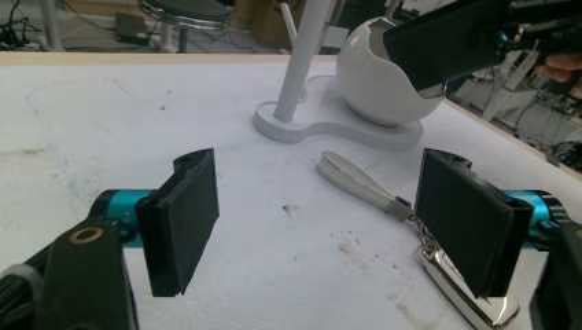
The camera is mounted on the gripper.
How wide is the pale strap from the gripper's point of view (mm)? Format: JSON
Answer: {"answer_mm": 20}
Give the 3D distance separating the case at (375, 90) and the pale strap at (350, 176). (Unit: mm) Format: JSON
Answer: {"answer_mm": 117}
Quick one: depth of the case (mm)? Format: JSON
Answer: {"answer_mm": 319}
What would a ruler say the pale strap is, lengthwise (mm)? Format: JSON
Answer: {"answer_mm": 87}
